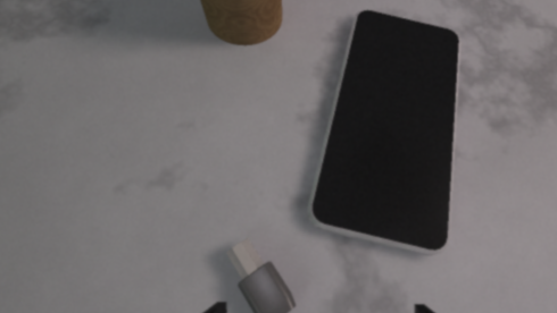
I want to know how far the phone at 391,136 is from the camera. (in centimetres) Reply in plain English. The depth of the phone at 391,136 is 18.4 cm.
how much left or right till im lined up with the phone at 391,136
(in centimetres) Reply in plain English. Centering the tool tip on the phone at 391,136 calls for a sideways translation of 4.0 cm right.
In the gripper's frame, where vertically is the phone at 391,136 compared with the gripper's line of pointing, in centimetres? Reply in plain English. The TCP, moving up or down in the tool frame to center on the phone at 391,136, needs to go 5.6 cm up.
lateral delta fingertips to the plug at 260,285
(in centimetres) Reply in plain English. The left/right displacement of the plug at 260,285 relative to the tool tip is 2.7 cm left.
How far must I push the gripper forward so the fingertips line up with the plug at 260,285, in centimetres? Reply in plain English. Along the gripper's pointing direction, the plug at 260,285 lies ahead of the fingertips by 2.8 cm.
